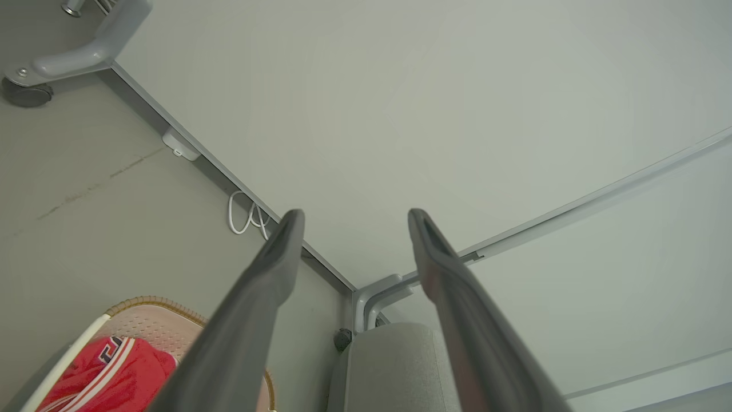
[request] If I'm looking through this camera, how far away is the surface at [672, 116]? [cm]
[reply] Roughly 62.2 cm
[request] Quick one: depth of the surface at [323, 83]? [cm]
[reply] Roughly 60.5 cm
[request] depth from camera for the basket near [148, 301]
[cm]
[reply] Roughly 36.2 cm
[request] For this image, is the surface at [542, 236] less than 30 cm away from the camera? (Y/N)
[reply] N
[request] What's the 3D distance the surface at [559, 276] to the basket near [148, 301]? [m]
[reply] Roughly 1.084 m
